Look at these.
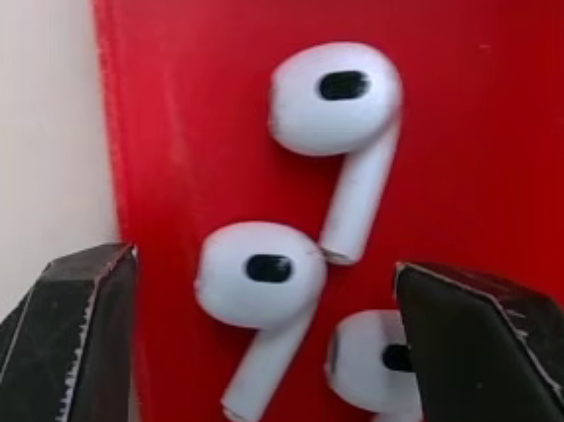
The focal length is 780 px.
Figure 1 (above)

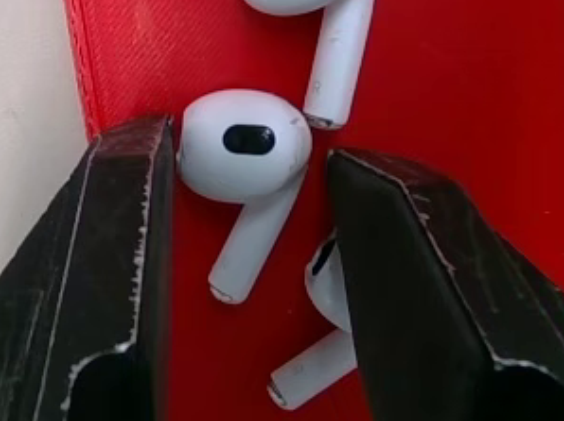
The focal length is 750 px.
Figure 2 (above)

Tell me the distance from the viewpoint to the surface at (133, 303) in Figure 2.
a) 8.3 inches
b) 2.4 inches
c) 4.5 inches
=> b)
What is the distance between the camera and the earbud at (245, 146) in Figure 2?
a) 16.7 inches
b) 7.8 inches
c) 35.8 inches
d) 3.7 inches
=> d)
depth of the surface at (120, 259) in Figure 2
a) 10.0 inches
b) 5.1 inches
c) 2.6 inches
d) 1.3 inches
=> c)
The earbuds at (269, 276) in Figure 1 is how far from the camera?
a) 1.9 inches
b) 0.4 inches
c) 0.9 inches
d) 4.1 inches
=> d)
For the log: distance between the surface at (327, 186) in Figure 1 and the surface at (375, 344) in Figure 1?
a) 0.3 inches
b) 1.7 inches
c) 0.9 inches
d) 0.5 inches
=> c)
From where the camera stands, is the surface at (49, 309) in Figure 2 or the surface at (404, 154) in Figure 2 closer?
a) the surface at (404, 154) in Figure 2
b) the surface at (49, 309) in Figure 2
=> b)
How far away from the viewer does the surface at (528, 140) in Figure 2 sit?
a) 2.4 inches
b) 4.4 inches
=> b)
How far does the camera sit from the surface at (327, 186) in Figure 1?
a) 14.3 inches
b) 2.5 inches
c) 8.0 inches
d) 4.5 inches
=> d)
